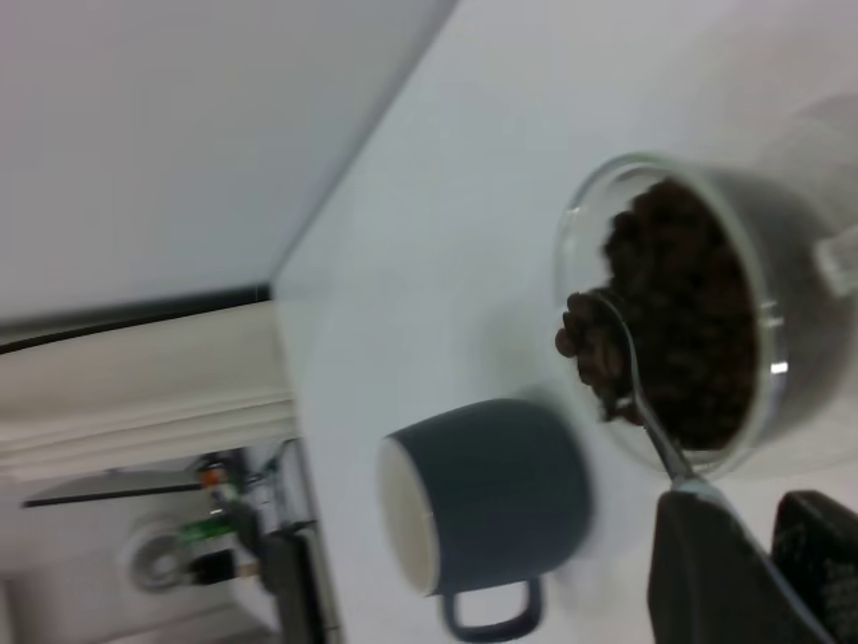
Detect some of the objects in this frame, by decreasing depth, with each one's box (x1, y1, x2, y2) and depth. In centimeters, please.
1. dark blue mug: [379, 400, 593, 643], 37.8 cm
2. glass jar: [555, 153, 854, 475], 18.9 cm

